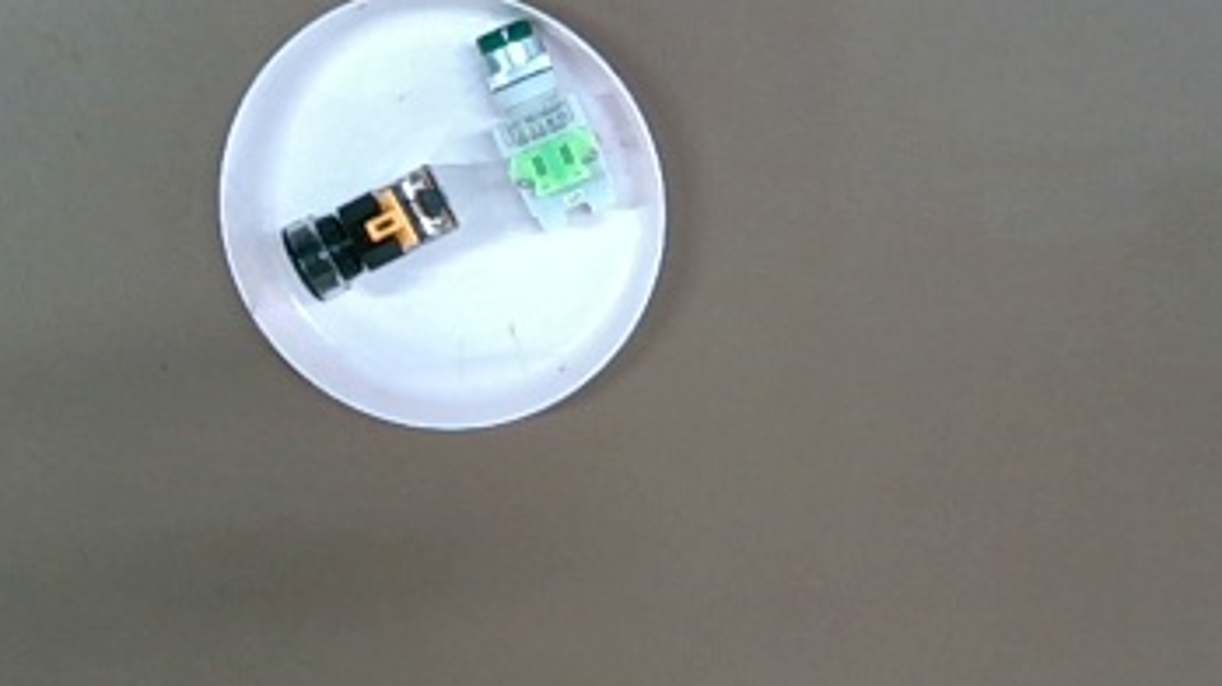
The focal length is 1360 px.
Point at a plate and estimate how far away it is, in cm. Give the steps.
Position in the image: (484, 327)
Endpoints: (222, 208), (663, 208)
Span in the image = 663 - 222 = 441 px
True span: about 18.5 cm
Depth = focal length * true span / span in the image = 1360 * 18.5 / 441 = 57.1 cm
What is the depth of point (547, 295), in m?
0.58
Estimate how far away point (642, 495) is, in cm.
60.7
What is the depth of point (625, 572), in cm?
61.5
